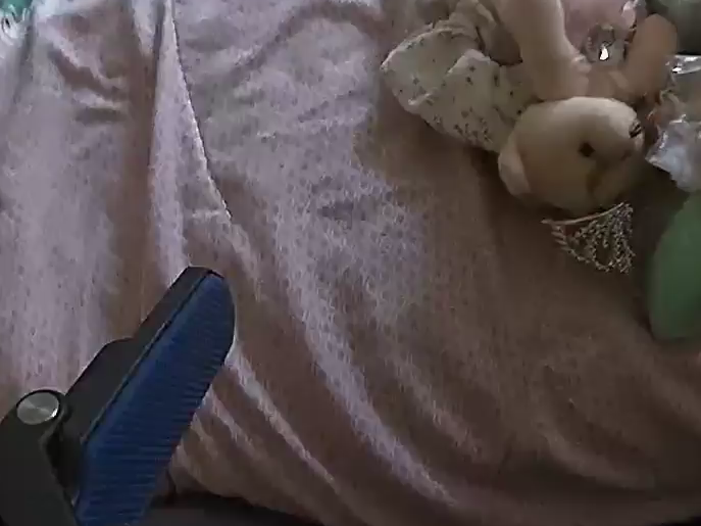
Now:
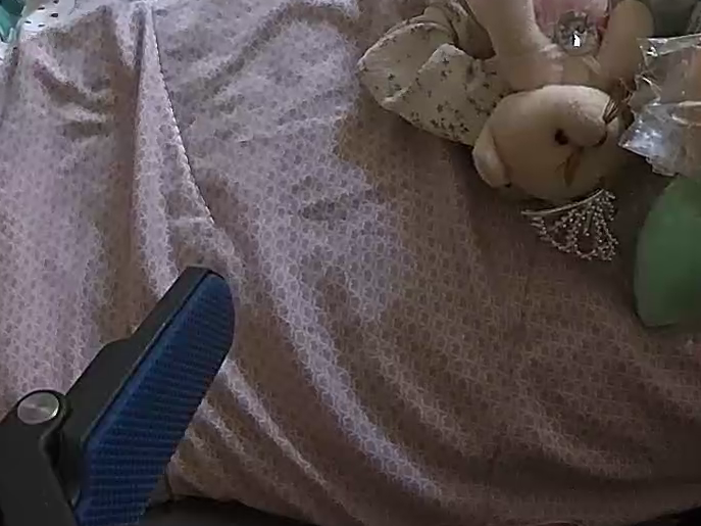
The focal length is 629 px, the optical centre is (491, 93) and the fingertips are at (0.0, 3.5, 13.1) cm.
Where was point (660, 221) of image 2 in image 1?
[677, 235]
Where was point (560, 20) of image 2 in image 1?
[589, 33]
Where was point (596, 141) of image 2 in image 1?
[621, 155]
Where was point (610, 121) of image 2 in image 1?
[636, 135]
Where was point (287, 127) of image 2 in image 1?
[308, 125]
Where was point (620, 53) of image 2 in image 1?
[646, 68]
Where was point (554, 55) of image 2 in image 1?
[582, 67]
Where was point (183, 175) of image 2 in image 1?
[199, 168]
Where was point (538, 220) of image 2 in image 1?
[559, 229]
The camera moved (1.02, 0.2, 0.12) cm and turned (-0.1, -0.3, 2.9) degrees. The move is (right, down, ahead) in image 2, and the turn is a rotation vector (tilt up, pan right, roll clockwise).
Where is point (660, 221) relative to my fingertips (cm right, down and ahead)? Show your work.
In image 1: (677, 235)
Lens distortion: too large to triangulate
Depth by eye ~ 19.7 cm
Right of the camera ~ 5.5 cm
Down from the camera ~ 4.2 cm
Offset = (right, down, depth) - fingertips = (5.5, 4.2, 19.7) - (0.0, 3.5, 13.1) = (5.5, 0.7, 6.6) cm
Between the fingers? no
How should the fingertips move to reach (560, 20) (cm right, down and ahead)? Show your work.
In image 1: (589, 33)
Lens distortion: small
Without the rotation = (589, 33) rotated by (0.1, 0.3, -2.9) degrees = (589, 27)
Parallax in x = 589 - 560 = 29 px
Pixels from centre = 589 - 491 = 98 px
Depth = (focal length * move right - pixels from centre * move ahead) / parallax = (629 * 1.02 - 98 * 0.12) / 29 = (641.58 - 11.76) / 29 = 629.82 / 29 = 21.7 cm
Right of the camera = (x - centre x) * depth / focal length = (560 - 491) * 21.7 / 629 = 2.4 cm
Down from the camera = (y - centre y) * depth / focal length = (20 - 93) * 21.7 / 629 = -2.5 cm
Offset = (right, down, depth) - fingertips = (2.4, -2.5, 21.7) - (0.0, 3.5, 13.1) = (2.4, -6.0, 8.6) cm
Between the fingers? no
